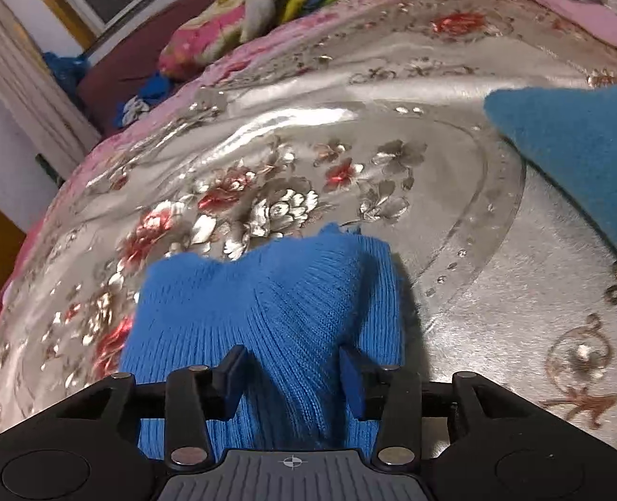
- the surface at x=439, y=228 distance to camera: 8.5 inches.
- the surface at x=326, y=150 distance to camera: 13.5 inches.
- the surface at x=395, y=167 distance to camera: 11.0 inches.
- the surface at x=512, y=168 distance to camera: 8.5 inches.
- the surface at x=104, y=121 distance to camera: 74.0 inches.
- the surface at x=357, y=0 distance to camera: 29.3 inches.
